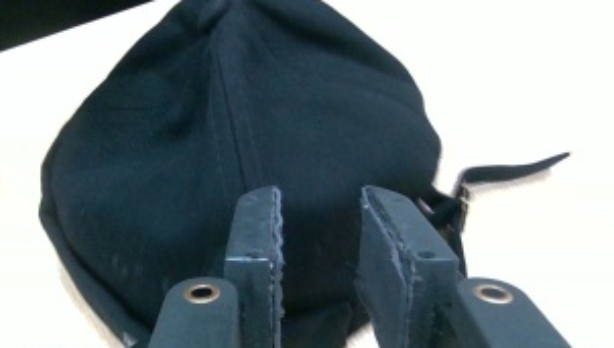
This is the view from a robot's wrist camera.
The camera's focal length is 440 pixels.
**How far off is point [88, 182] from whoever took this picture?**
17.6 centimetres

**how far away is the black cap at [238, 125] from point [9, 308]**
13.9 centimetres

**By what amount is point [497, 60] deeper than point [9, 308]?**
14.1 centimetres

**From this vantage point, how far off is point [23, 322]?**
18.3 centimetres

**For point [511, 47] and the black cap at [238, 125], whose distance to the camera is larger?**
point [511, 47]

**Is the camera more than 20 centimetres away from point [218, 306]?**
no

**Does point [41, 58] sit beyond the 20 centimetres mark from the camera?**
yes

